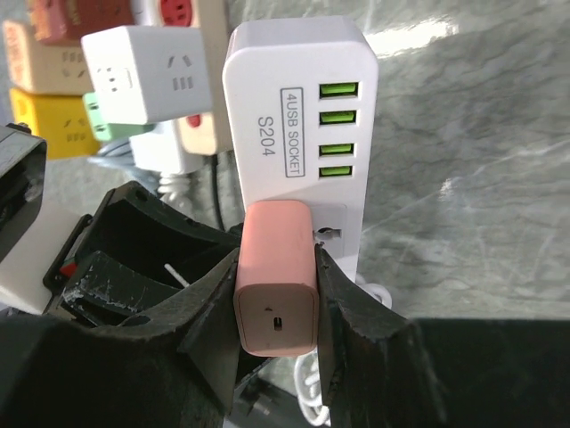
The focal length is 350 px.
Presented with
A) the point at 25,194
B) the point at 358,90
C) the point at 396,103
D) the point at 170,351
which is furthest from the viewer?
the point at 396,103

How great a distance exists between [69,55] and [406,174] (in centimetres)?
31.7

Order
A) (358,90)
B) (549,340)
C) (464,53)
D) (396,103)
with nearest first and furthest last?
(549,340) → (358,90) → (464,53) → (396,103)

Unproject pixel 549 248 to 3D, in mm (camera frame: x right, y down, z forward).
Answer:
(147, 21, 198)

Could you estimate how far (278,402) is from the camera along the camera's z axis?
0.417 meters

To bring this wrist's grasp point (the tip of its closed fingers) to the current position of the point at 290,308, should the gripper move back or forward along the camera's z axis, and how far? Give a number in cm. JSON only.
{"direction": "back", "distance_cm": 3.3}

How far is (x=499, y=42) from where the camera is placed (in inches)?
7.02

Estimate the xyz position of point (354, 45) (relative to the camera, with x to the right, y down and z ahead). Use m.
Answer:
(0.019, -0.052, 0.108)

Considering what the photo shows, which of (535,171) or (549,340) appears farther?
(535,171)

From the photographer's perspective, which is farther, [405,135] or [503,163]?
[405,135]

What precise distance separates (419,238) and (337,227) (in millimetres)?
112

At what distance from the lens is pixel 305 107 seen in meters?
0.118

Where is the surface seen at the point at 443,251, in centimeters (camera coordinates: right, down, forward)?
(10.2, 2.7, 23.6)

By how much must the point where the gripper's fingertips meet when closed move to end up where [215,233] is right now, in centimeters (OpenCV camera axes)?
(-4.0, -0.6, 5.7)

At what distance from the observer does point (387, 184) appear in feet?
0.795

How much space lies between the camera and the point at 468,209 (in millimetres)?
216

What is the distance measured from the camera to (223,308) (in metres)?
0.107

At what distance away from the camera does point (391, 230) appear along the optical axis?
0.253 m

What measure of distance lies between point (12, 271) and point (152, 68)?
146 mm

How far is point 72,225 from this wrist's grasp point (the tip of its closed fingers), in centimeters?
10.9

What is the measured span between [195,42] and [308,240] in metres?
0.194

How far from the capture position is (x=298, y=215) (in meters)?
0.134

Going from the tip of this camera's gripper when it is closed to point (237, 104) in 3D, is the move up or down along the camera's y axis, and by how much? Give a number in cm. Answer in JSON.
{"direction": "up", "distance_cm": 5.4}

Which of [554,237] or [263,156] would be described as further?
[554,237]

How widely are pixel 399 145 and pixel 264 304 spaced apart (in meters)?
0.156

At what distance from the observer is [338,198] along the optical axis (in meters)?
0.142

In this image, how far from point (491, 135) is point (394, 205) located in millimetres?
75
